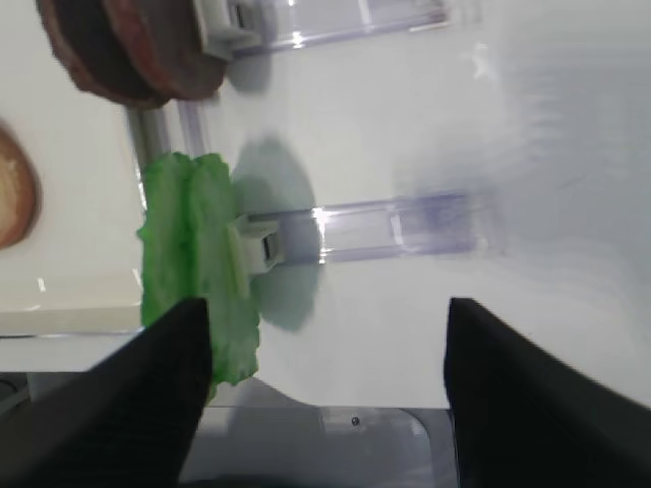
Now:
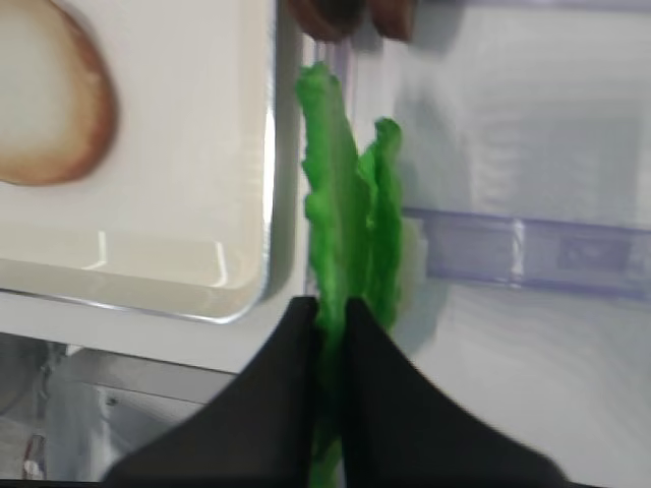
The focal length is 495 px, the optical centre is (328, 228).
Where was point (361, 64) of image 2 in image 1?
[207, 110]
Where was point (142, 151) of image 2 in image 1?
[61, 210]
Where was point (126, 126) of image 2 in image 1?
[45, 192]
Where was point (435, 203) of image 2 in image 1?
[288, 207]
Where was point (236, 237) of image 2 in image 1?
hidden
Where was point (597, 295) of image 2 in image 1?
[427, 255]
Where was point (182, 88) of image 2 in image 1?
[79, 155]
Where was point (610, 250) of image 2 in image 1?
[427, 218]
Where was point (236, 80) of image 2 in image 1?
[117, 141]
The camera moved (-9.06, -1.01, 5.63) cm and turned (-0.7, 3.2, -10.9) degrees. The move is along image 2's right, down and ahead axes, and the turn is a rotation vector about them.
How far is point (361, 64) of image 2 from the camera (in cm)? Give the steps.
In image 1: (207, 110)
Lens distortion: small
Corrected for the turn = (207, 110) rotated by (0.7, -3.2, 10.9) degrees = (203, 78)
Parallax in x = 203 - 361 = -158 px
Pixels from centre = 203 - 328 = -125 px
Depth = (focal length · move right - pixels from centre · move ahead) / parallax = (495 · (-9.06) - (-125) · 5.63) / (-158) = (-4484.7 - (-703.75)) / (-158) = -3780.95 / (-158) = 23.9 cm
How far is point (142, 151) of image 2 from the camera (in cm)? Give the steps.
In image 1: (61, 210)
Lens distortion: small
Corrected for the turn = (61, 210) rotated by (0.7, -3.2, 10.9) degrees = (33, 149)
Parallax in x = 33 - 142 = -109 px
Pixels from centre = 33 - 328 = -295 px
Depth = (focal length · move right - pixels from centre · move ahead) / parallax = (495 · (-9.06) - (-295) · 5.63) / (-109) = (-4484.7 - (-1660.85)) / (-109) = -2823.85 / (-109) = 25.9 cm
